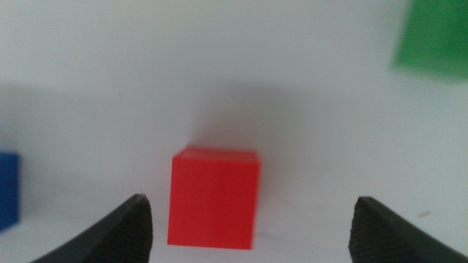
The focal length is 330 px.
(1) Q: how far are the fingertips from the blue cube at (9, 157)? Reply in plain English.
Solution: Distance from the fingertips to the blue cube at (9, 157): 0.198 meters.
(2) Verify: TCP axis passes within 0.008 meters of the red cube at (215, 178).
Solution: no
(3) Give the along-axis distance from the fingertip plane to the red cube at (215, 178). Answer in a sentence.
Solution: The fingertips would draw level with the red cube at (215, 178) after a forward move of 0.049 meters.
